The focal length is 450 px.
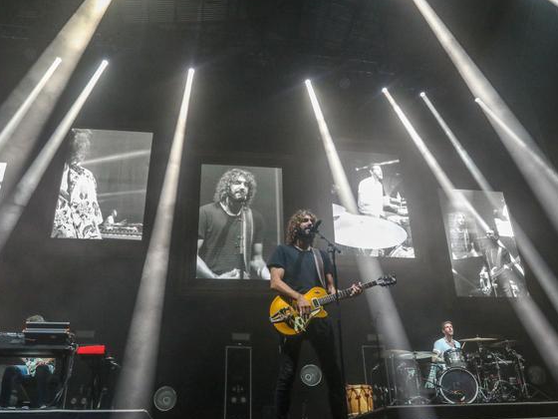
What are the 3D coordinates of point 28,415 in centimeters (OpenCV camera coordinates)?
(-166, 136, 303)

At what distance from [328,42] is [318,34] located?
22cm

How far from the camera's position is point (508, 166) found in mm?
7602

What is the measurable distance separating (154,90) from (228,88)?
1.14 metres

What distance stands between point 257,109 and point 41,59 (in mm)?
3232

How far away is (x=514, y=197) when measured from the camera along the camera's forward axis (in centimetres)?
743

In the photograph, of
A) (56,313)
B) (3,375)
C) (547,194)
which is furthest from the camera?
(547,194)

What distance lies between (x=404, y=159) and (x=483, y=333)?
2905 millimetres

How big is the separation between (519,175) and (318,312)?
5.96 m

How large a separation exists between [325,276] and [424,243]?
397cm

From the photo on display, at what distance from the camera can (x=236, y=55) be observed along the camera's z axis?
6830mm

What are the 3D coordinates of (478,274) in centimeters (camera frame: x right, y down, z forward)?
(295, 96, 664)

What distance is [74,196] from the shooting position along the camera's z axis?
20.4ft

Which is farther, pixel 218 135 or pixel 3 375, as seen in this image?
pixel 218 135

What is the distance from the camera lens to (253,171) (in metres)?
6.83

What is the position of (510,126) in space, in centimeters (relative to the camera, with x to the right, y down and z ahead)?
(368, -132, 714)

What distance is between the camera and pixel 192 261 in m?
6.18

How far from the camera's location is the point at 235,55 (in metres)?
6.83

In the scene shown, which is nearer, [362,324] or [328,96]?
[362,324]

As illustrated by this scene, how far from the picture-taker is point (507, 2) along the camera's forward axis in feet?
20.7

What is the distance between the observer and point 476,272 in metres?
6.65

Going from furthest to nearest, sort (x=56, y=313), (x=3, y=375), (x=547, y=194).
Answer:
(x=547, y=194) → (x=56, y=313) → (x=3, y=375)
